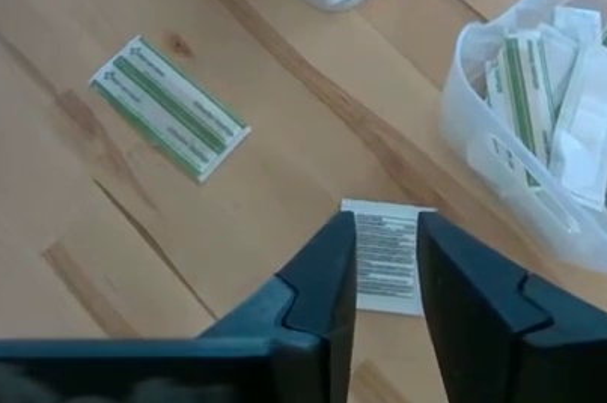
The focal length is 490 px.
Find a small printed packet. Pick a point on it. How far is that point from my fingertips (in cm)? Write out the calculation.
Where the fingertips would meet: pixel (398, 238), depth ≈ 10.9 cm
Small printed packet: pixel (386, 256), depth ≈ 25.9 cm
Forward = object depth - fingertip depth = 25.9 - 10.9 = 15.0 cm
Right of the fingertips ≈ 0.8 cm
Down from the fingertips ≈ 3.5 cm
Distance = √(forward² + right² + down²) = √(15.0² + 0.8² + 3.5²) = 15.4 cm
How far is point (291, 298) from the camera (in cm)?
6.7
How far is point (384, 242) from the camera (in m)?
0.26
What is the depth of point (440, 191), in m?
0.27
